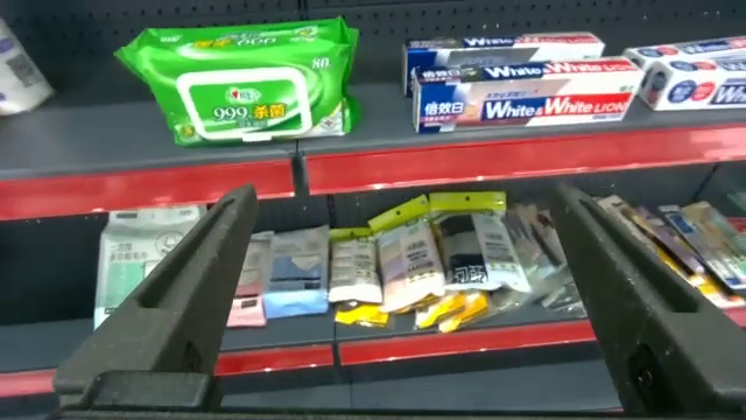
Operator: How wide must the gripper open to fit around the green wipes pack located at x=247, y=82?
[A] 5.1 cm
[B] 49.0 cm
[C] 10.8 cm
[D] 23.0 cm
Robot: C
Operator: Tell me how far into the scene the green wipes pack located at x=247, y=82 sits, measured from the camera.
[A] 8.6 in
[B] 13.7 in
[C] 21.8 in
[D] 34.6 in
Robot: B
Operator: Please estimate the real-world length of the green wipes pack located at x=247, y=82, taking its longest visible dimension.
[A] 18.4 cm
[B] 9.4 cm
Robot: A
